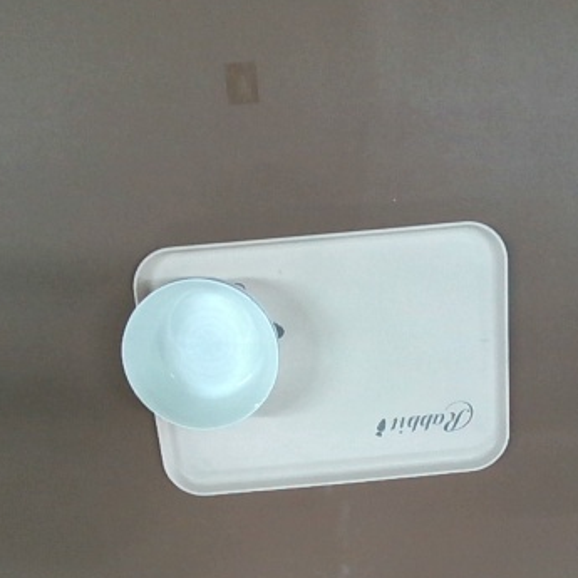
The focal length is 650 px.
breadth of the white bowl at (x=200, y=339) - 12 centimeters
